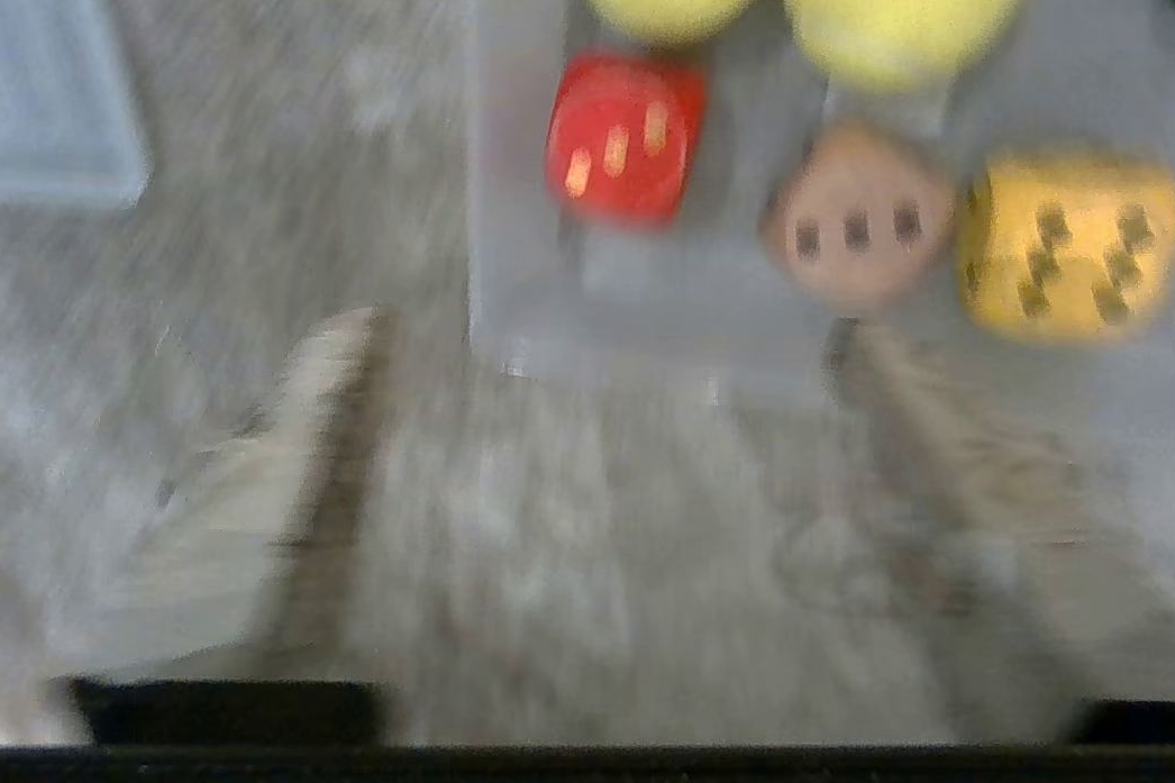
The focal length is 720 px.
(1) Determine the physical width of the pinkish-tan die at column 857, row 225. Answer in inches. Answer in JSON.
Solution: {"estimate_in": 2.1}
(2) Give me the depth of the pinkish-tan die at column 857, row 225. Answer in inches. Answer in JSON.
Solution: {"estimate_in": 9.5}
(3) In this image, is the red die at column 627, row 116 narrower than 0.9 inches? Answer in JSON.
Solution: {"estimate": false}
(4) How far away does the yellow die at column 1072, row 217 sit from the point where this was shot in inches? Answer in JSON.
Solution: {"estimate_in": 8.7}
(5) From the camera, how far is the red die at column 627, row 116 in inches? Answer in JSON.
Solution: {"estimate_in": 9.6}
